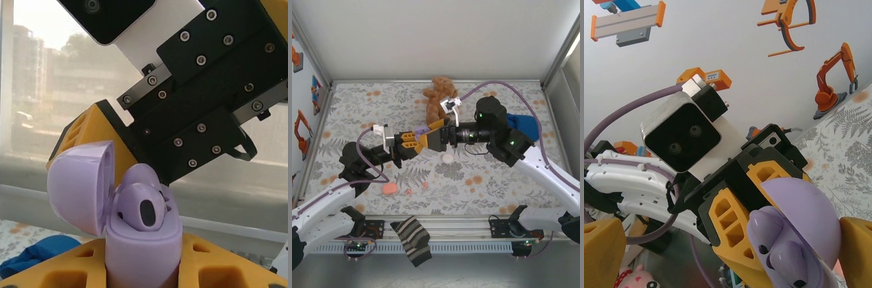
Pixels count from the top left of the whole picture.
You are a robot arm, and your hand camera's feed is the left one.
the lilac charging case at (142, 262) distance from viewpoint = 2.6 inches
point (285, 267) camera distance = 16.6 inches
point (189, 101) range from camera = 6.3 inches
distance camera to point (214, 23) = 5.6 inches
foreground pick, point (244, 272) vs point (280, 57) = point (244, 272)
point (236, 177) camera distance = 31.5 inches
point (25, 58) z distance from camera = 32.6 inches
3D dist the lilac charging case at (142, 262) to point (244, 272) = 1.0 inches
